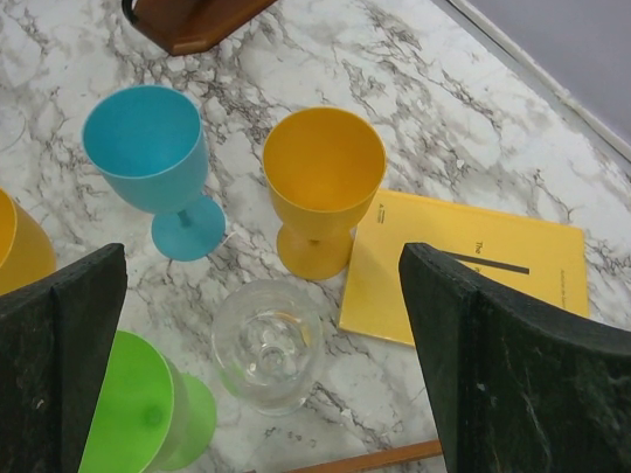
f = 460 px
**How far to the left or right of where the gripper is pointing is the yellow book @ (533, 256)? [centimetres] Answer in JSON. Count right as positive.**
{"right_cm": 24.4}

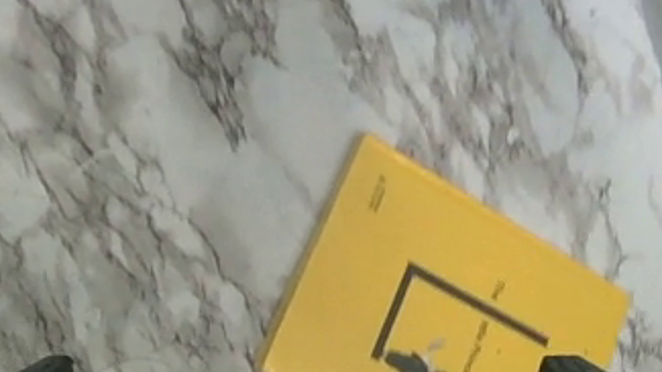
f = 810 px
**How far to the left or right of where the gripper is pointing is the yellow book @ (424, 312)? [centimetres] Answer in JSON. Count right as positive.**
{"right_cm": 5.6}

